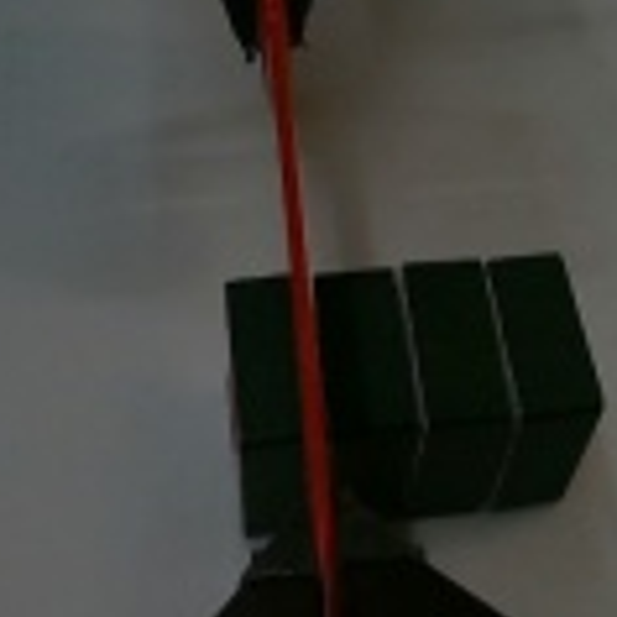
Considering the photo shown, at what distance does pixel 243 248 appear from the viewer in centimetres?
25.6

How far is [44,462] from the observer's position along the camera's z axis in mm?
221

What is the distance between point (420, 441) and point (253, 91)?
0.452 ft

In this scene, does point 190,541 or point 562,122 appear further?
point 562,122

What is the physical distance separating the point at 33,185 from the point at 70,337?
50 mm

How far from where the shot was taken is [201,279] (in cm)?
25.0

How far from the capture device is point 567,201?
0.266 m

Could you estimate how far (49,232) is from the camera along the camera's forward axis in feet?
0.849

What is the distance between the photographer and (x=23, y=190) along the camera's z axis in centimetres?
26.7

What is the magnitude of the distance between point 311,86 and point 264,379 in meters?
0.128

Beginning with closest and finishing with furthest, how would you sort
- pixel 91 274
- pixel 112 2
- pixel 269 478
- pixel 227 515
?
pixel 269 478, pixel 227 515, pixel 91 274, pixel 112 2

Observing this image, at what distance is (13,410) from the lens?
22.8cm

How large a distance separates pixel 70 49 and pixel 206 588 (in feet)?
0.539

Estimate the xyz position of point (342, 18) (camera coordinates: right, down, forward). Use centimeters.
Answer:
(1.2, -7.9, 30.5)

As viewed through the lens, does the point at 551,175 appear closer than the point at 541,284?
No

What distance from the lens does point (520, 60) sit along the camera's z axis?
0.971 feet

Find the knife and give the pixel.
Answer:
[295, 243]

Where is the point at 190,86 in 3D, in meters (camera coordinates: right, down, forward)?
(-0.041, -0.057, 0.288)
